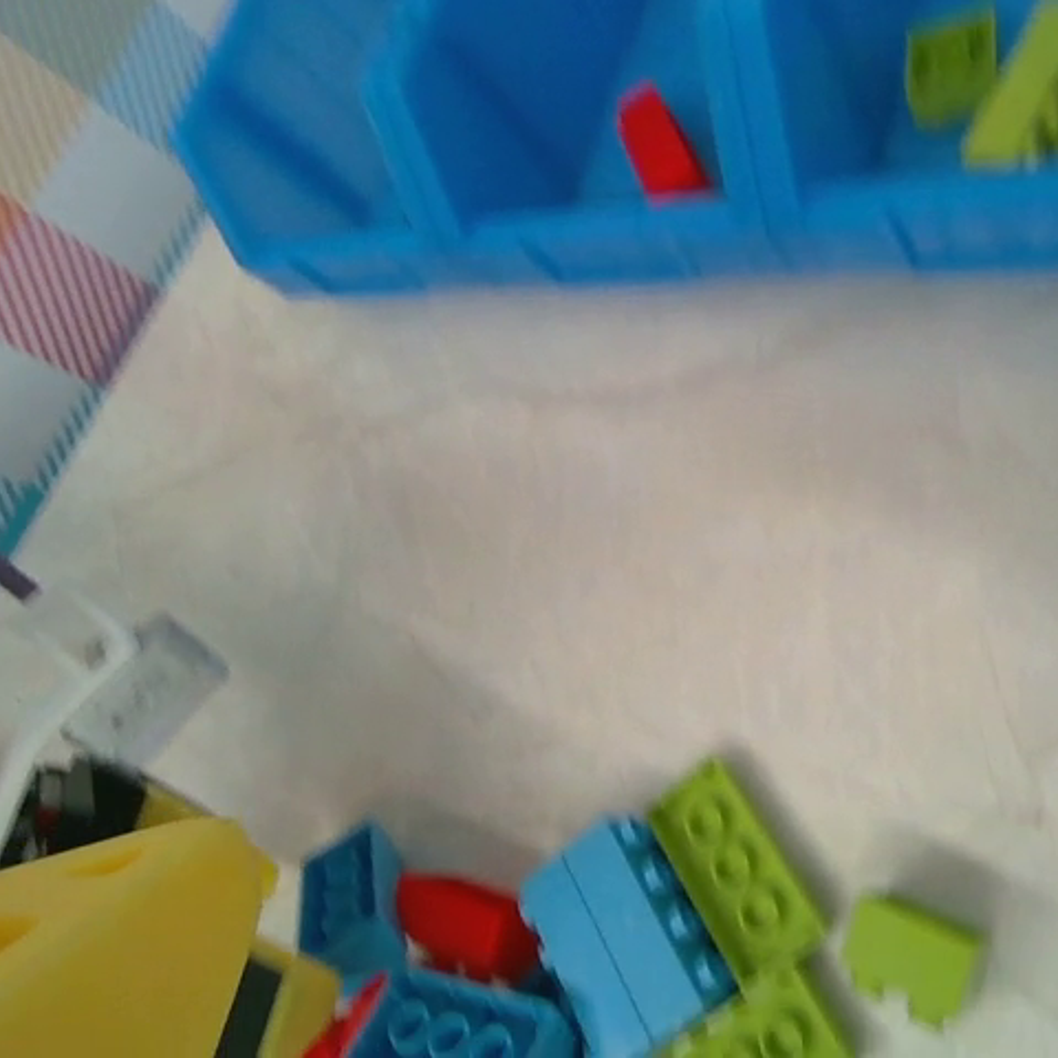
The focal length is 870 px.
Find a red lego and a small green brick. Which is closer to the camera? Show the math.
Red lego: at (657, 148), depth ~ 36.3 cm
Small green brick: at (909, 948), depth ~ 22.2 cm
Compare the depths: 22.2 < 36.3
Closer: small green brick
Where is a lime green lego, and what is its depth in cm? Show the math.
Pixel: (761, 915)
Endpoints: (684, 781), (789, 965)
Apparent size = sqrt((789 - 684)**2 + (965 - 781)**2) = 212 px
Physical size ~ 6.4 cm
Depth = focal length * physical size / apparent size = 870 * 6.4 / 212 = 26.3 cm
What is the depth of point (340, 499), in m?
0.437
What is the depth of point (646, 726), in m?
0.314
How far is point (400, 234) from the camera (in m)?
0.389
